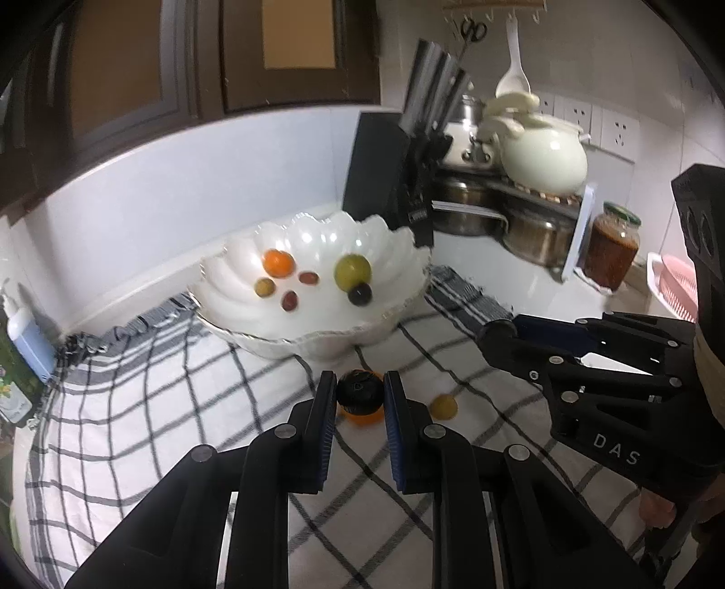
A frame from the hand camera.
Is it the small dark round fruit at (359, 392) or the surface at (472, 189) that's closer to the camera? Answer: The small dark round fruit at (359, 392)
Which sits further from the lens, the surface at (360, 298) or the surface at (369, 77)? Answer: The surface at (369, 77)
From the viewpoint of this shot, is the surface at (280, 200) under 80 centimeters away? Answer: Yes
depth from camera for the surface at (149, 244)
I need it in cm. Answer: 33.5 centimeters
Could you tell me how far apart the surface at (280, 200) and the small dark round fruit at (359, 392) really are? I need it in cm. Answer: 43.1 centimeters
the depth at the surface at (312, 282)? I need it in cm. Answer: 37.7 centimeters
